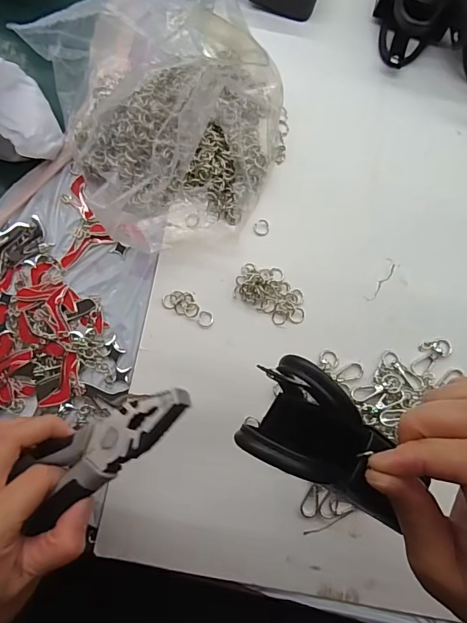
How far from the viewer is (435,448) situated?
0.170 metres

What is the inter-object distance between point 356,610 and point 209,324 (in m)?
0.239

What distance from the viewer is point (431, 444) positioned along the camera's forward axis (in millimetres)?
171

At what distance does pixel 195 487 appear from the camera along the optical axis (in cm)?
32.4

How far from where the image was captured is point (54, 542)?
0.226m

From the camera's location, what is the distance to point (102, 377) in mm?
332

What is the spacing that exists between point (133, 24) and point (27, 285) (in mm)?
253

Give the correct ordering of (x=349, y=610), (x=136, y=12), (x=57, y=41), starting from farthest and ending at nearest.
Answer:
1. (x=136, y=12)
2. (x=57, y=41)
3. (x=349, y=610)

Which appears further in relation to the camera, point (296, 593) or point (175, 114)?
point (175, 114)

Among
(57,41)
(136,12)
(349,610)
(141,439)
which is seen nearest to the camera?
(141,439)

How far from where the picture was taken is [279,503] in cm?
31.9

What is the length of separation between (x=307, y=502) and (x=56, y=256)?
27.9 cm

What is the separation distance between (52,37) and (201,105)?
0.132 meters

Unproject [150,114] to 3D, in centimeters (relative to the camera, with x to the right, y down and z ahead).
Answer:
(-6.7, -15.7, 34.0)

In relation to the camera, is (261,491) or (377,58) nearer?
(261,491)

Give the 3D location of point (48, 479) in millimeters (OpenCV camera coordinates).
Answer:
(-108, 98, 242)

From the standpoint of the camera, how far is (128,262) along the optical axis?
0.354m

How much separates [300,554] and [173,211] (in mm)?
288

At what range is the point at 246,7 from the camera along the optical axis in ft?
1.298

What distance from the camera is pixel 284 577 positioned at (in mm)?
310

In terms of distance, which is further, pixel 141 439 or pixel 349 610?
pixel 349 610

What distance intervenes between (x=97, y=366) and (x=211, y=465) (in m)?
0.118

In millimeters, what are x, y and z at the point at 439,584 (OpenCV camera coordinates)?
(90, 120, 184)
